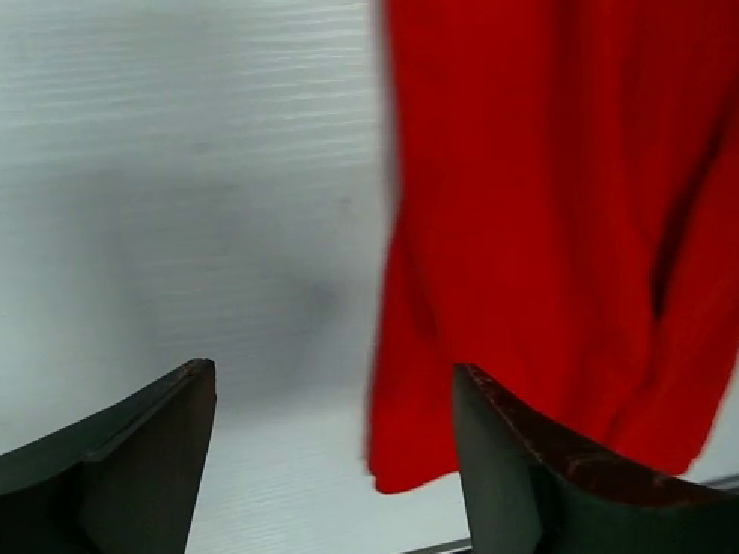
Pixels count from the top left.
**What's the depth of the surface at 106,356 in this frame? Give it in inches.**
Approx. 7.6 in.

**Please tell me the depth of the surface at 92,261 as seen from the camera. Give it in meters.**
Approx. 0.177 m.

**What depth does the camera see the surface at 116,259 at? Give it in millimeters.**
Approx. 179 mm.

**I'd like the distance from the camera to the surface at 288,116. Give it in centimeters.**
Approx. 17.2 cm.

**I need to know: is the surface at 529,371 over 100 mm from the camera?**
Yes.

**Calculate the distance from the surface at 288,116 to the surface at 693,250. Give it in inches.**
Approx. 6.3 in.

